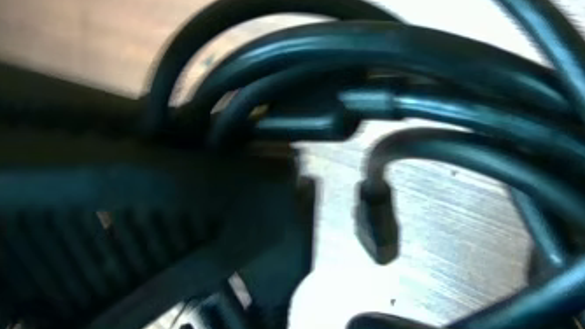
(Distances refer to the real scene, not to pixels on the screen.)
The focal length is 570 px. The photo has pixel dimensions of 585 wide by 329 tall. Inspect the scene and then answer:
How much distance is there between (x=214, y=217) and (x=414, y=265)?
0.225 metres

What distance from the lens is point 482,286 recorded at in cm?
28.5

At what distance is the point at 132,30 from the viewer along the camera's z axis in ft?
1.652

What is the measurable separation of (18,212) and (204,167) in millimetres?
33

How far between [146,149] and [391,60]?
0.048m

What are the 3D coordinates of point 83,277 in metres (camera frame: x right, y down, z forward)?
(-0.040, 0.022, 0.114)

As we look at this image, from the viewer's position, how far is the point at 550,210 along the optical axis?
0.090 m

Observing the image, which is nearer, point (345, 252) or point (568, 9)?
point (568, 9)

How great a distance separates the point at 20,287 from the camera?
0.370 ft

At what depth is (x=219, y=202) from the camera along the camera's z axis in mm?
110

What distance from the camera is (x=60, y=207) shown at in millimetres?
105

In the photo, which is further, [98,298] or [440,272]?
[440,272]

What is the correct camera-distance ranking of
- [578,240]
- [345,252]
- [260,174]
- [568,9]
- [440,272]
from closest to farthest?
[578,240] < [260,174] < [568,9] < [440,272] < [345,252]

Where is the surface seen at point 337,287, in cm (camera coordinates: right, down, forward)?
(2.9, 7.8, 36.1)

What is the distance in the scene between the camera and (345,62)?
100mm

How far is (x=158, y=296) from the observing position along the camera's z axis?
11.7cm

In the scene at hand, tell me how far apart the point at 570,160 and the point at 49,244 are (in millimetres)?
93

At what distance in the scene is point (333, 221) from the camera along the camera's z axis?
35.5cm

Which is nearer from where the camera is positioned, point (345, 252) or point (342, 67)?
point (342, 67)

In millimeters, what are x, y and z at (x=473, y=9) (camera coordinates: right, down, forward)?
(90, -76, 272)

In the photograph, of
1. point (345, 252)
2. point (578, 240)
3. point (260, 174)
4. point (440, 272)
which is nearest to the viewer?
point (578, 240)

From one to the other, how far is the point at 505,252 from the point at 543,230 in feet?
0.643

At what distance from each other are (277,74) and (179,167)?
0.082ft
